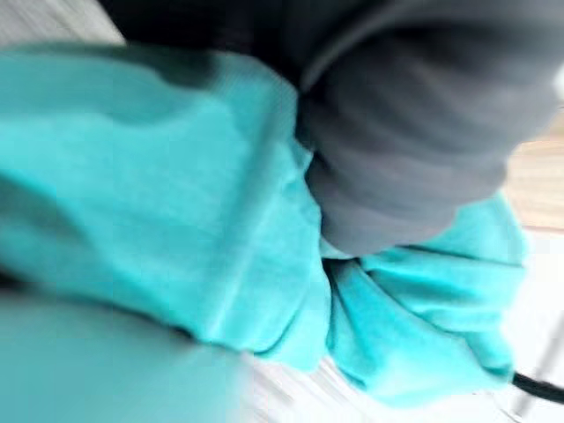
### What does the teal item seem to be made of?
Soft woven or knit fabric

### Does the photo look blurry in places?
Yes, parts of it are blurred.

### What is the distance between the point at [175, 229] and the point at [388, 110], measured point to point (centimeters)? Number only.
6.4

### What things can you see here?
There is bunched teal fabric, a dark grey rounded object with folds or ridges, a black cord-like thing, and a pale surface behind them.

